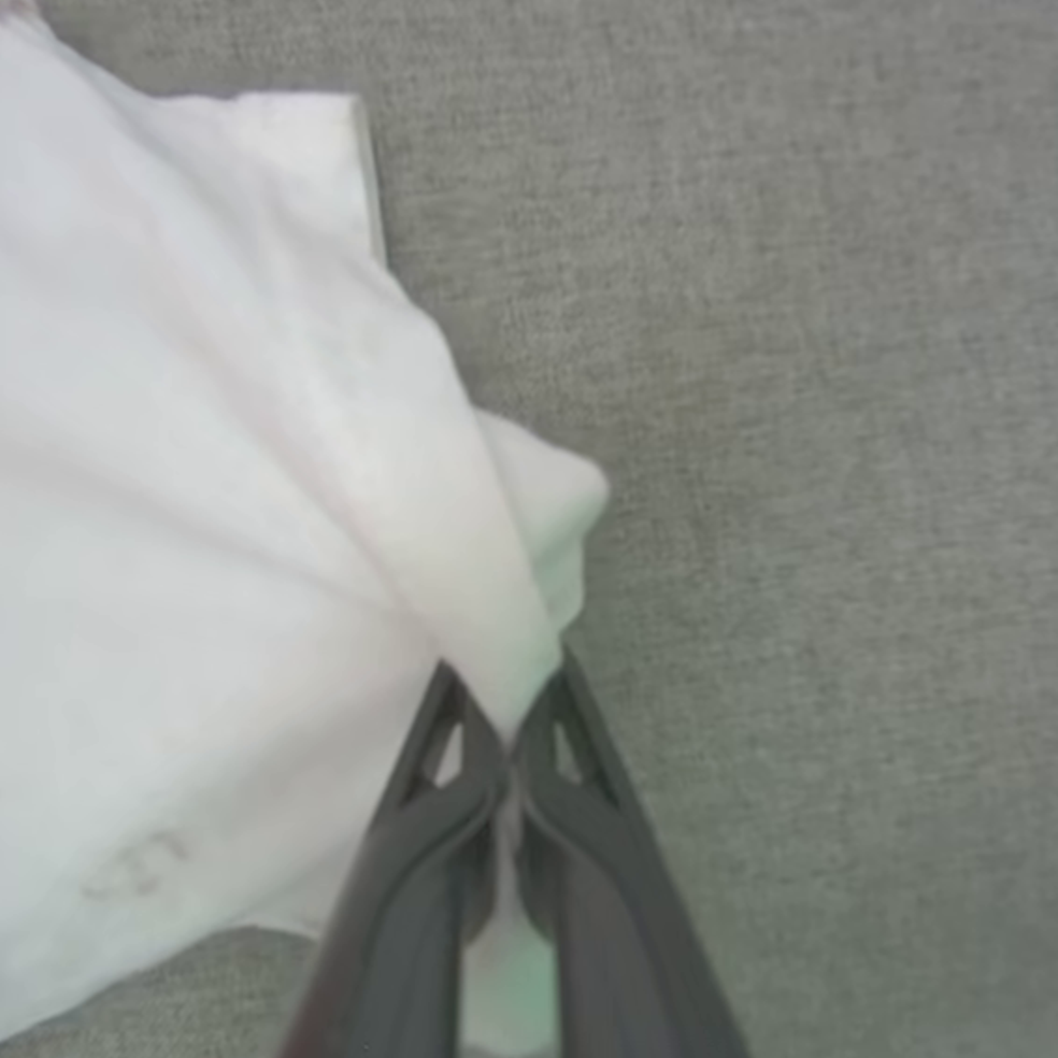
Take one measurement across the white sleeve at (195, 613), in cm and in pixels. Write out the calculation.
Physical size ≈ 12.5 cm
Edge pixels: (107, 988), (318, 95)
Apparent size = √((318 − 107)² + (988 − 95)²) = 918 px
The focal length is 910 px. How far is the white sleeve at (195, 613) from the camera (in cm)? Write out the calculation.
Distance = focal length × physical size / apparent size = 910 × 12.5 / 918 = 12.4 cm
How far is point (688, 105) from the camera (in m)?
0.134
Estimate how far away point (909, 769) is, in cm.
13.6
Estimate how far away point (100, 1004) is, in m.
0.136
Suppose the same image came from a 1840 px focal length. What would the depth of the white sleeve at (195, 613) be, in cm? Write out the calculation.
Distance = focal length × physical size / apparent size = 1840 × 12.5 / 918 = 25.1 cm
